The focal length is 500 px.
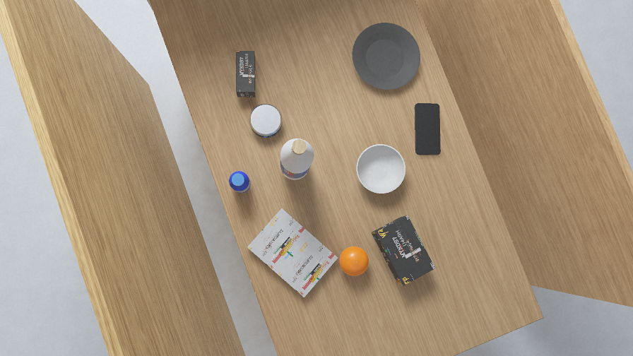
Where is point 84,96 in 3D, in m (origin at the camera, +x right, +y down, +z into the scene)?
(-0.494, -0.174, 1.070)

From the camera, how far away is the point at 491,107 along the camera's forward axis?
5.012 feet

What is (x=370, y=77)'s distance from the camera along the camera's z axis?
4.429ft

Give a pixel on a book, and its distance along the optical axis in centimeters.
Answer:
[292,252], 127.3 centimeters

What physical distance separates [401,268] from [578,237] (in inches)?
19.34

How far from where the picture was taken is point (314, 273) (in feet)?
4.171

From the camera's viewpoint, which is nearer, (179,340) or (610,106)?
(179,340)

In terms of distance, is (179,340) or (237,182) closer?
(179,340)

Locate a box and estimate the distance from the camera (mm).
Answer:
(403, 250), 1254 mm

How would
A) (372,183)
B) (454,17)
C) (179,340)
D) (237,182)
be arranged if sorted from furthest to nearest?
(454,17), (372,183), (237,182), (179,340)

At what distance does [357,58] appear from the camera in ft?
4.426

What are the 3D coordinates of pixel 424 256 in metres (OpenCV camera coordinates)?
(0.269, 0.197, 1.256)

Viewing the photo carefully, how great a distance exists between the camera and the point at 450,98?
1.373 meters

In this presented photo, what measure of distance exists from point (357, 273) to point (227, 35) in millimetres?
711

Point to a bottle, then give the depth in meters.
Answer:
[296, 158], 1.085 meters

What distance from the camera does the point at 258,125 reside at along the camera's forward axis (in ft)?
4.235

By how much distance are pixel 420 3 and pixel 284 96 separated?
72.0 cm

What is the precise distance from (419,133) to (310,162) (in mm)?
372

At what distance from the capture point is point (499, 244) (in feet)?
4.397

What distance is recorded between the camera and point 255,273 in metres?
1.285
